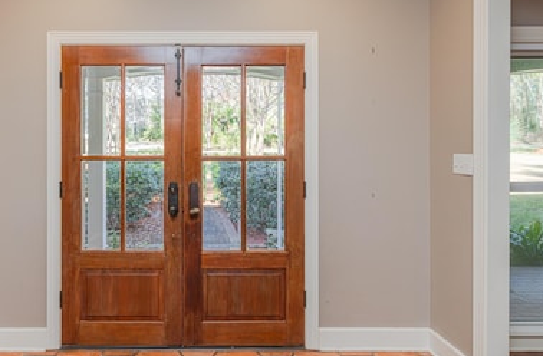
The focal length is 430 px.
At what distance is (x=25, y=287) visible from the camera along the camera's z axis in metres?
2.68

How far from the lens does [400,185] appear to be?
3048 mm

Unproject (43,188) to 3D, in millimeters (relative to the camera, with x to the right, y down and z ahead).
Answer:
(-1498, 73, 2674)

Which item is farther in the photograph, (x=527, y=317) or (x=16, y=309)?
(x=527, y=317)

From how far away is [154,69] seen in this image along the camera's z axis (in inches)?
109

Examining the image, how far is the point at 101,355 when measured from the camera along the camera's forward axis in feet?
8.88

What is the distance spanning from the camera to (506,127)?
8.36ft

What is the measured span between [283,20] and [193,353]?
2.24 meters

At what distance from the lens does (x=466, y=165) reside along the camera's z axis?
8.81 feet

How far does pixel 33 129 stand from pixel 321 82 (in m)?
1.92

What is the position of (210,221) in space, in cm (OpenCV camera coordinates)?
(-42, 29, 289)

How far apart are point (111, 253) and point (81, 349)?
0.65 metres

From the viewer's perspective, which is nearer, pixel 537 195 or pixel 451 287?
pixel 451 287

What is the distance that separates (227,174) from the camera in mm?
2882

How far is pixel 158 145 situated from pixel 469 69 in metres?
1.91

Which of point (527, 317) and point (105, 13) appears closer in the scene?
point (105, 13)

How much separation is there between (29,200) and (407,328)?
2629 millimetres

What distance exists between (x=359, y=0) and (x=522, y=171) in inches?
65.7

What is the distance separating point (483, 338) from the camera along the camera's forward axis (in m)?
2.60

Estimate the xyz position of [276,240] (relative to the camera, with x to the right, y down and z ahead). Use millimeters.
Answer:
(16, 413, 2968)

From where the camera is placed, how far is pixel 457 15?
8.97ft
